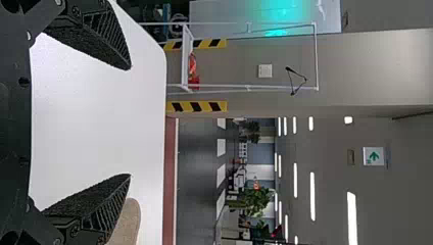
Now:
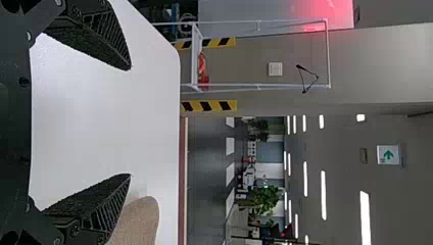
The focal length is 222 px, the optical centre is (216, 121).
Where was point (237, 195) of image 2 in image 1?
[228, 196]
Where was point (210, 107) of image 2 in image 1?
[201, 108]
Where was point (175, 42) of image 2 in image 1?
[165, 42]
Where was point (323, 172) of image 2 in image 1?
[312, 173]
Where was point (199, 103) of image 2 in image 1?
[189, 104]
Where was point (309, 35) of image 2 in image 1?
[299, 38]
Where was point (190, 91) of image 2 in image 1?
[180, 91]
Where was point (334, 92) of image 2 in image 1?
[322, 94]
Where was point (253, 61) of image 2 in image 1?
[244, 63]
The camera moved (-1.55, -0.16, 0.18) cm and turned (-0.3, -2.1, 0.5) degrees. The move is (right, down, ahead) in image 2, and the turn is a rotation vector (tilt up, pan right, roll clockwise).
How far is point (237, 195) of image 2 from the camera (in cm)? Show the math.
Match in image 1: (228, 196)
Lens distortion: small
Without the rotation = (228, 196) rotated by (0.3, 2.1, -0.5) degrees = (237, 195)
Shift in x = 237 - 237 = 0 px, too small to triangulate
Estimated depth: about 894.9 cm
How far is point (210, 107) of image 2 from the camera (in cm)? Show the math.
Match in image 1: (201, 108)
Lens distortion: small
Without the rotation = (201, 108) rotated by (0.3, 2.1, -0.5) degrees = (209, 107)
Shift in x = 209 - 210 = -1 px, too small to triangulate
Estimated depth: about 217.2 cm
